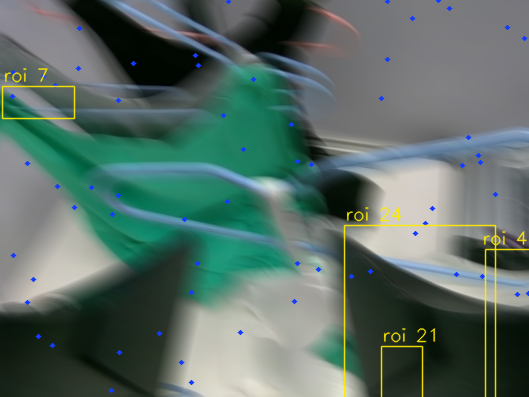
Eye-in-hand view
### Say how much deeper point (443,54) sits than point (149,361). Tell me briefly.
The front-to-back separation from point (149,361) back to point (443,54) is 364 mm.

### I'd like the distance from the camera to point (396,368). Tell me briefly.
Point (396,368) has a depth from the camera of 78 mm.

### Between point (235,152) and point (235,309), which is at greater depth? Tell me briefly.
Measured from the camera, the farther of point (235,152) and point (235,309) is point (235,309).

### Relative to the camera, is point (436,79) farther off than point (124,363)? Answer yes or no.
Yes.

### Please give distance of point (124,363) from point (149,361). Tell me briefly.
The distance separating point (124,363) and point (149,361) is roughly 17 mm.

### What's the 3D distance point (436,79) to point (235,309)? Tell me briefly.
A straight line from point (436,79) to point (235,309) would be 473 mm long.

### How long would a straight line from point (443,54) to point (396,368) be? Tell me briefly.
Point (443,54) and point (396,368) are 506 mm apart.

